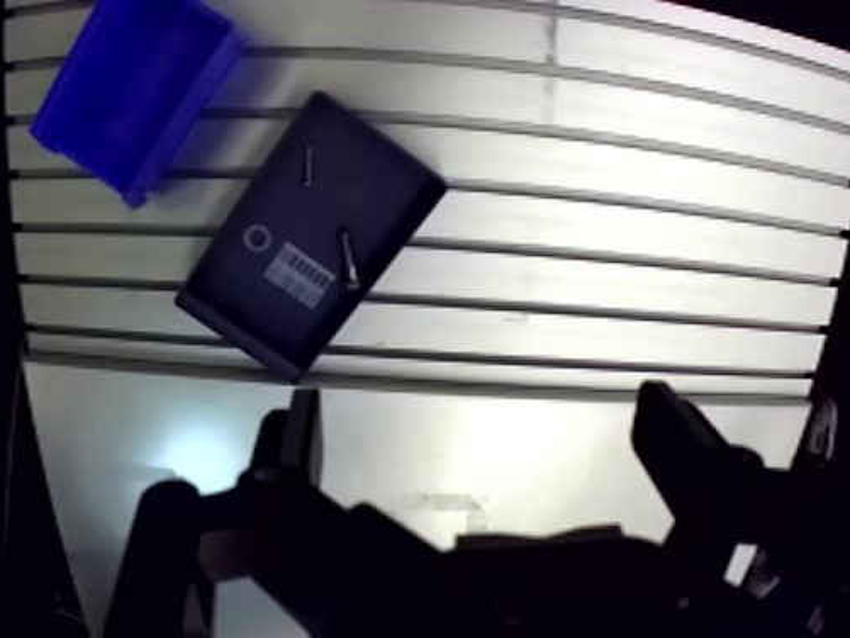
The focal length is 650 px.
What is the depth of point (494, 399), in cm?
57.0
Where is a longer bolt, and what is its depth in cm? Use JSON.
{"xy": [348, 257], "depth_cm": 52.0}
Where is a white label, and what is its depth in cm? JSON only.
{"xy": [302, 272], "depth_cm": 53.5}
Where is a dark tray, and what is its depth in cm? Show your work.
Pixel: (372, 184)
Edge pixels: (234, 345), (384, 135)
Span in pixels = √((384 - 234)² + (345 - 135)²) = 258 px
Actual span ≈ 20.9 cm
Depth = focal length × actual span / span in pixels = 650 × 20.9 / 258 = 52.7 cm
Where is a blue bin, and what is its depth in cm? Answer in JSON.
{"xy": [143, 78], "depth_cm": 48.6}
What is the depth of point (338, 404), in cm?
57.6
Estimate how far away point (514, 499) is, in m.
0.606
